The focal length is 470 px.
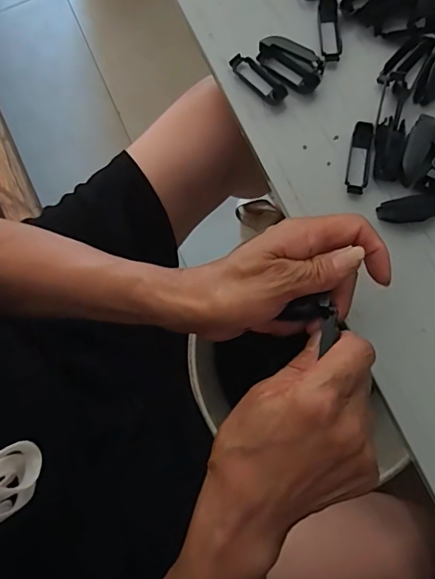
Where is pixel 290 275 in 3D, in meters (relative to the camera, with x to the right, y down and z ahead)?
(0.042, -0.009, 0.261)

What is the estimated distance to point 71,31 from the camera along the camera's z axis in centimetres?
104.4

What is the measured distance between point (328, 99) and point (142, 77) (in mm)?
808

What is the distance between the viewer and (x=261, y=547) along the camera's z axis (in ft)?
0.842

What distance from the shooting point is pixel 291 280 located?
26.2cm

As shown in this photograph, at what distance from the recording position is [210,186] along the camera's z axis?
1.568 ft

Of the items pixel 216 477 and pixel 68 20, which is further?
pixel 68 20

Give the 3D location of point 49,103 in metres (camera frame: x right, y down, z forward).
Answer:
(-0.387, -0.435, 1.065)

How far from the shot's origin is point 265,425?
0.791 feet

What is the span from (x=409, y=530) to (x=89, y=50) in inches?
43.12

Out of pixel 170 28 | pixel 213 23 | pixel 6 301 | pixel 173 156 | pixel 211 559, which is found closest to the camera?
pixel 211 559

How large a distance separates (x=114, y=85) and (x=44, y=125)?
0.619ft

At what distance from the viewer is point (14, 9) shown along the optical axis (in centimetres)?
104.4

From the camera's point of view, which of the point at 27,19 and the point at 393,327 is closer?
the point at 393,327

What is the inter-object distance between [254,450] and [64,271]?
16.2cm

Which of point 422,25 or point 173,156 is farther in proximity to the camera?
point 173,156

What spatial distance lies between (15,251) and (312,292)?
0.198 m

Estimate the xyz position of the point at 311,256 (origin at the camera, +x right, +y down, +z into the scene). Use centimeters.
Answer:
(5.7, -2.1, 27.3)

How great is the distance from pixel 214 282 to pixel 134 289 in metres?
0.052

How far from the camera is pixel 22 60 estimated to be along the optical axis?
105.8 centimetres

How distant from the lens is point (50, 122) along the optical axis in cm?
107.3

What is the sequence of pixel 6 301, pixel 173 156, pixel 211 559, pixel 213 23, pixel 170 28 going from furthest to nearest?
pixel 170 28, pixel 173 156, pixel 213 23, pixel 6 301, pixel 211 559

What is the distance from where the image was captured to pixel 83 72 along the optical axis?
3.428 feet
